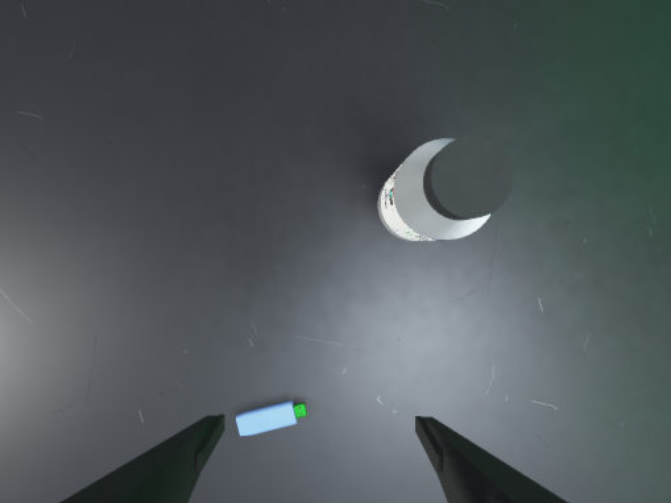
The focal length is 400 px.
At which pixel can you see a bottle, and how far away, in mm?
(446, 188), 146 mm

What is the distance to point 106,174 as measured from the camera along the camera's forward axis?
24.5 centimetres

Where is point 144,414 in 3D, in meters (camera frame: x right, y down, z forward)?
(-0.118, 0.101, 0.248)

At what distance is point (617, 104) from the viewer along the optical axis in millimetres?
248

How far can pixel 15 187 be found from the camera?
0.245 metres

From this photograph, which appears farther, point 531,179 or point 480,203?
point 531,179

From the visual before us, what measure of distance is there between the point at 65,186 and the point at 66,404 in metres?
0.135

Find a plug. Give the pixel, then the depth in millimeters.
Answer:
(269, 418), 243 millimeters

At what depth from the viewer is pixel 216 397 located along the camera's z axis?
248mm

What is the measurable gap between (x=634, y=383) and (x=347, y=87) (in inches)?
10.12

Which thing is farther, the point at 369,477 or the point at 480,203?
the point at 369,477

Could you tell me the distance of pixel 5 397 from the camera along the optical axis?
0.247 meters

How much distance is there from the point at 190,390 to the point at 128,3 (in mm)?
240

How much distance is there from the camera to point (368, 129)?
0.809ft

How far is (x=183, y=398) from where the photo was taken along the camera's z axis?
24.8 centimetres

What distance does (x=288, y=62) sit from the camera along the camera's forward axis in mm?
245

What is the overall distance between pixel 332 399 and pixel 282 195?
130 millimetres

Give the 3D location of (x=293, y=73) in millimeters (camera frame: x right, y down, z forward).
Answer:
(-26, -109, 246)
